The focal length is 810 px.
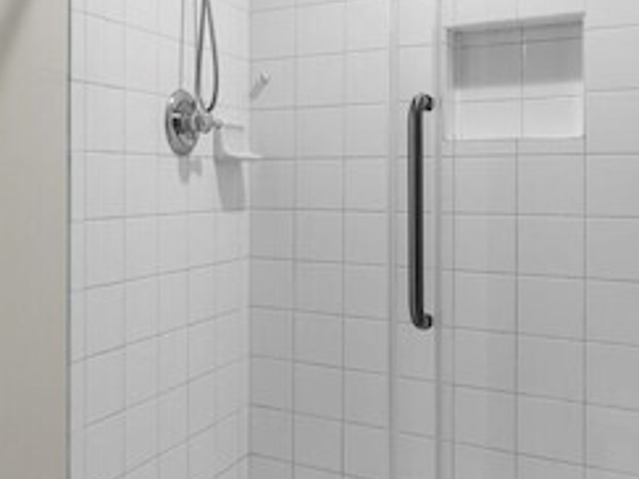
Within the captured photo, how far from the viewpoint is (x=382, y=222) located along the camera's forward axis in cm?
238

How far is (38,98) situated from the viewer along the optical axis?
1.58 m

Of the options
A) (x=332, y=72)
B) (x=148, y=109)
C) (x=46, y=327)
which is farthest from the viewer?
(x=332, y=72)

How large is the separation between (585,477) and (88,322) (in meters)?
1.31

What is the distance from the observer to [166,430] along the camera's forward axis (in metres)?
2.14

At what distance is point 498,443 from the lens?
2325mm

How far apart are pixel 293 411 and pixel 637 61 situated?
132 cm

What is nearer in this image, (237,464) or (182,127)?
(182,127)

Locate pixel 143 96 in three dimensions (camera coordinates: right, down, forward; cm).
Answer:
(-44, -36, 197)

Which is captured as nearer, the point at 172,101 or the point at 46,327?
the point at 46,327

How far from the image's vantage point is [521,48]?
2263 mm

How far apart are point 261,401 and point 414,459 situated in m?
0.49

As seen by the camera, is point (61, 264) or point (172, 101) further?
point (172, 101)

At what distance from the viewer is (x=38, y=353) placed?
1618mm

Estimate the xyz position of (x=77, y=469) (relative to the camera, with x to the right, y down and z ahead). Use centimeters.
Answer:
(-55, 52, 177)

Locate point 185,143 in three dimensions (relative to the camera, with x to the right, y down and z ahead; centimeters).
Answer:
(-37, -26, 215)

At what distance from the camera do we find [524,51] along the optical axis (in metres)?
2.26

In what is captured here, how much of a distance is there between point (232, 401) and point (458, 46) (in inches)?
47.5

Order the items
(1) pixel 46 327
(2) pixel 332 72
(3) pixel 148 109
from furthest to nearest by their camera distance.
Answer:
(2) pixel 332 72
(3) pixel 148 109
(1) pixel 46 327

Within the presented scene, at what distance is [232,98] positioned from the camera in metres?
2.44

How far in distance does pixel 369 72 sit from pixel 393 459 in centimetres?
114

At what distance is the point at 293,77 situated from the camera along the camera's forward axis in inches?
97.4

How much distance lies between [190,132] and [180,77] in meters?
0.15
